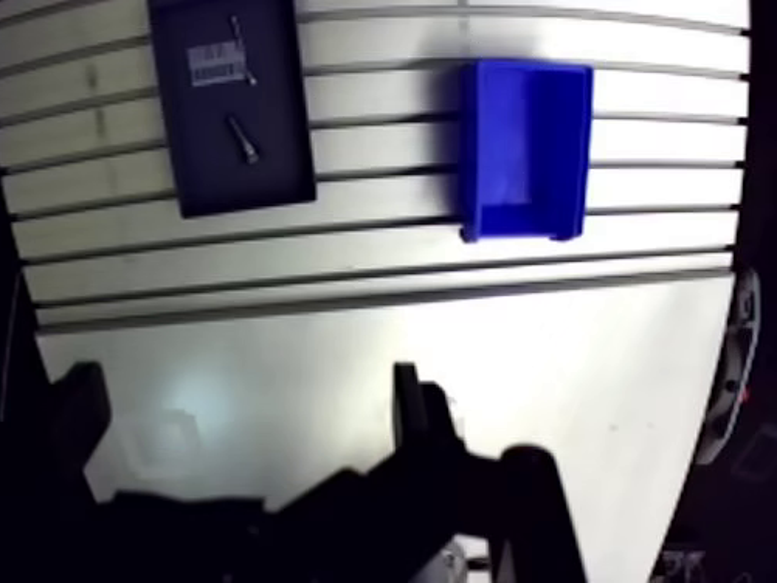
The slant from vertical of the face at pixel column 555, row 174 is 11 deg.
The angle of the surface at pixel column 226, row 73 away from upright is 88 deg.
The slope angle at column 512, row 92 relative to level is 2 deg.
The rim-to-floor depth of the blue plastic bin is 73 mm.
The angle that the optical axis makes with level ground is 68 deg.
